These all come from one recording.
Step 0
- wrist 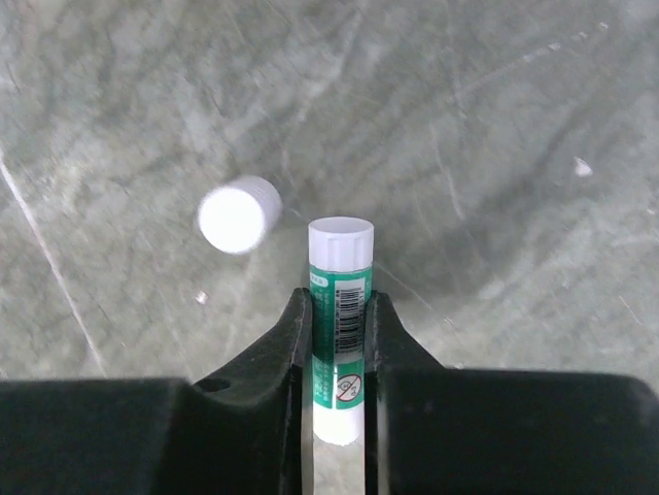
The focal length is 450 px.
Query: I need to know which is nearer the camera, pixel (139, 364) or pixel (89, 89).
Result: Pixel (89, 89).
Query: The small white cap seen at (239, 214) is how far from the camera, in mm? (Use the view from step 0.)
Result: ~130 mm.
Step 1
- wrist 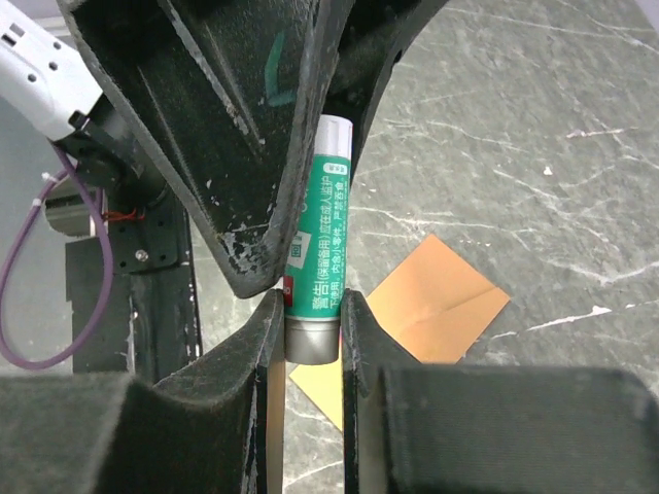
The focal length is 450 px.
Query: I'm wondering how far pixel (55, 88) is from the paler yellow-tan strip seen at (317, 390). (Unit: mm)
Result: ~339 mm.
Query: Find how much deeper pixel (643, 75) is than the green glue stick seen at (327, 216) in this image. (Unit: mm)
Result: ~488 mm.
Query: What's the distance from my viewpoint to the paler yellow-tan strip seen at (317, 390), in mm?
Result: ~431 mm.
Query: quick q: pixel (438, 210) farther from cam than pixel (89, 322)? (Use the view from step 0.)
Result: No.
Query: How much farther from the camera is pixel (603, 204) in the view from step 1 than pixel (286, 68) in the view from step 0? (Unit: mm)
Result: 395 mm.
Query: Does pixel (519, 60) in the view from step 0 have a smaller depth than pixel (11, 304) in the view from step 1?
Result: Yes.
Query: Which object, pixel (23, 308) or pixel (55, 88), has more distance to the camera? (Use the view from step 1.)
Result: Pixel (23, 308).
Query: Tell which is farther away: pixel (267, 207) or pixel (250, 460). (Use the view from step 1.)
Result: Pixel (267, 207).
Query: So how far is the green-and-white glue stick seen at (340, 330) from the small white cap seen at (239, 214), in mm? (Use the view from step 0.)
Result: ~46 mm.
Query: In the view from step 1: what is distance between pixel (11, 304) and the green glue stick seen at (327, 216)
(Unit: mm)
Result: ~455 mm.
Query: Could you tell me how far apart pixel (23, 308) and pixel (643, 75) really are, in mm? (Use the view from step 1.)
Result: ~829 mm.
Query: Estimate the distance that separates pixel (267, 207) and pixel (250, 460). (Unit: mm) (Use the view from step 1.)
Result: ~61 mm.
